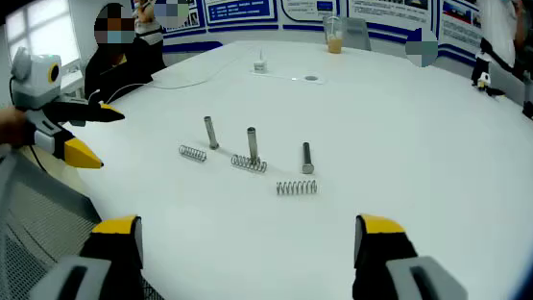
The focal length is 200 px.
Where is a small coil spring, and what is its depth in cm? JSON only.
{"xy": [294, 187], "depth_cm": 24.3}
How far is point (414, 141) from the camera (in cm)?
28.3
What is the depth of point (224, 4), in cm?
249.2
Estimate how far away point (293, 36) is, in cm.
225.3
